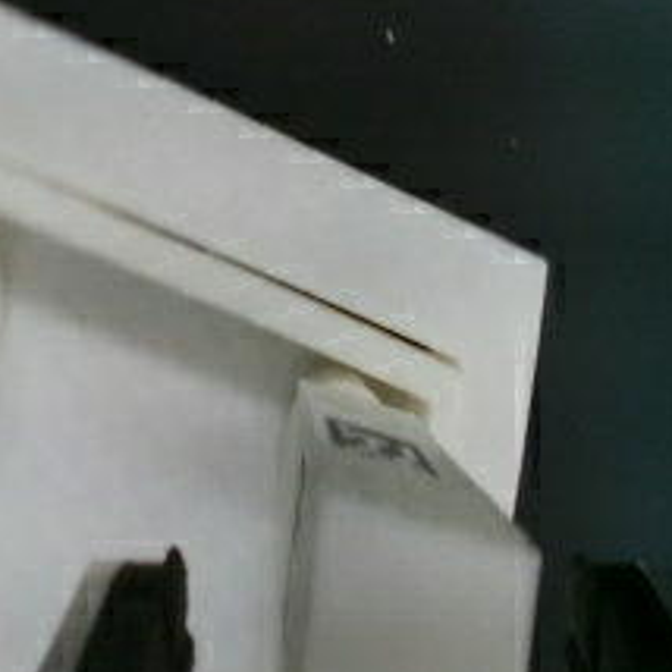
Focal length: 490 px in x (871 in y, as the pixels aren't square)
| the surface at (560,105) vs the surface at (488,532) closest | the surface at (488,532) |
| Euclidean the surface at (456,419)–the surface at (20,595) | 129 millimetres |
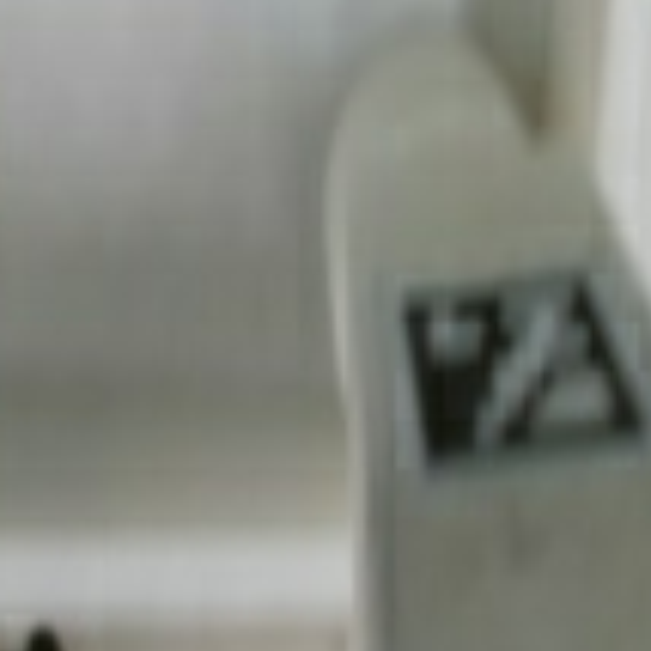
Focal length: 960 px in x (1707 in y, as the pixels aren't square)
| the surface at (629,203) vs the surface at (313,276) closest | the surface at (629,203) |
| Euclidean the surface at (617,428)–the surface at (629,203) | 50 millimetres |
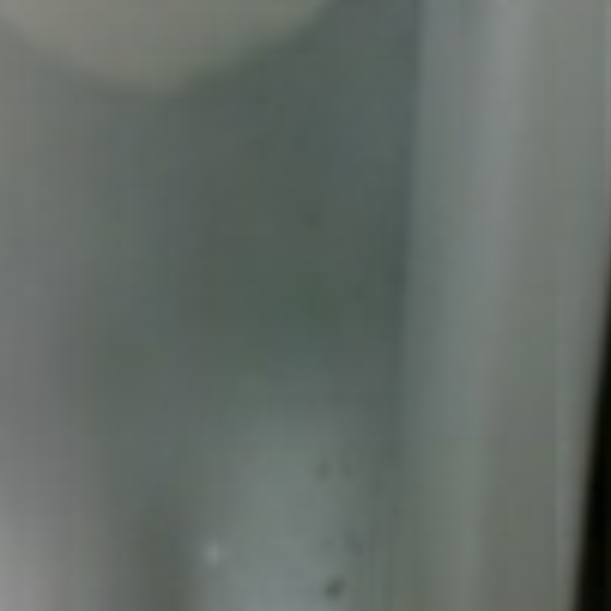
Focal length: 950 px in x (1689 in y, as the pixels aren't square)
| Euclidean the surface at (293,232)–the surface at (172,275) | 10 millimetres |
